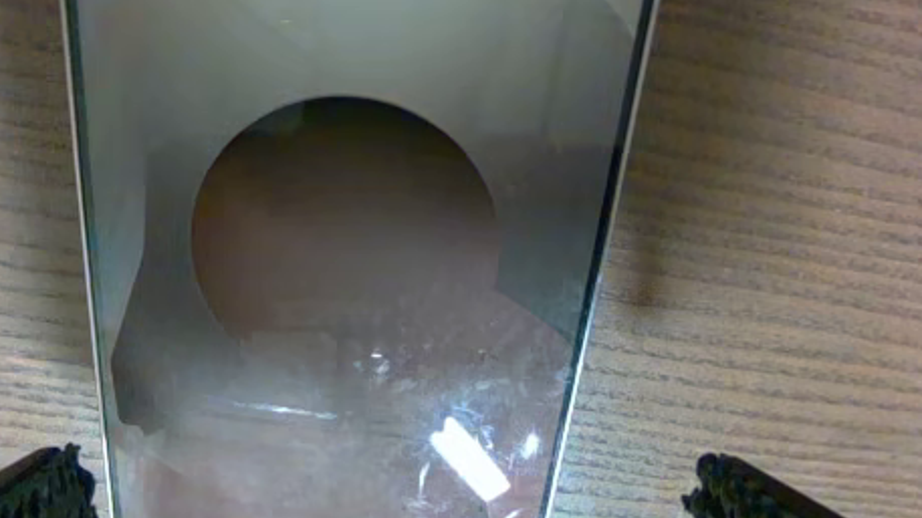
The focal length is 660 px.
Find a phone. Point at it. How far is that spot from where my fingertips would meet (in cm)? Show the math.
Where the fingertips would meet: pixel (399, 491), depth ≈ 9.5 cm
Phone: pixel (358, 57), depth ≈ 9.1 cm
Ahead = object depth − fingertip depth = 9.1 − 9.5 = -0.4 cm
Right of the fingertips ≈ -0.6 cm
Down from the fingertips ≈ -6.2 cm
Straight-line distance = √(ahead² + right² + down²) = √((-0.4)² + (-0.6)² + (-6.2)²) = 6.2 cm
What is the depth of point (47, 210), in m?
0.102
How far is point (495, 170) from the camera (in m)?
0.099
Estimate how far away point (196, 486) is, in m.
0.119
